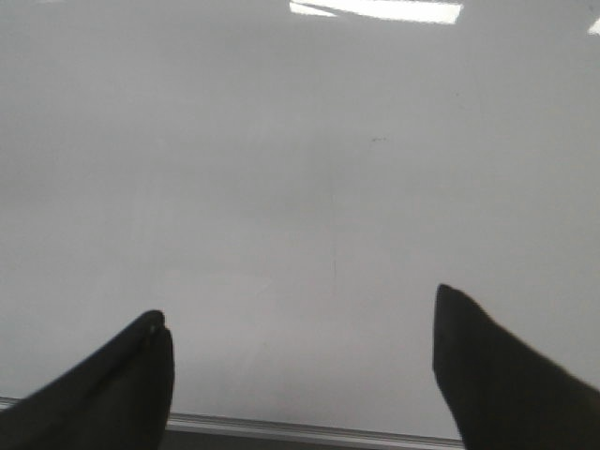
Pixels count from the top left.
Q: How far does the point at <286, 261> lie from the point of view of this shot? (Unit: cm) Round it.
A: Approx. 33 cm.
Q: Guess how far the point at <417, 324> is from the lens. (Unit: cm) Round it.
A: Approx. 34 cm.
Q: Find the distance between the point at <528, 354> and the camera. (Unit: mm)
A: Approx. 86 mm.
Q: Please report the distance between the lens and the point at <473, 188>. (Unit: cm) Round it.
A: Approx. 30 cm.
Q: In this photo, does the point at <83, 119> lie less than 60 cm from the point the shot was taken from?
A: Yes.
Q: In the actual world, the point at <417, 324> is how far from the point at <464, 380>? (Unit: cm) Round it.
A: Approx. 25 cm.
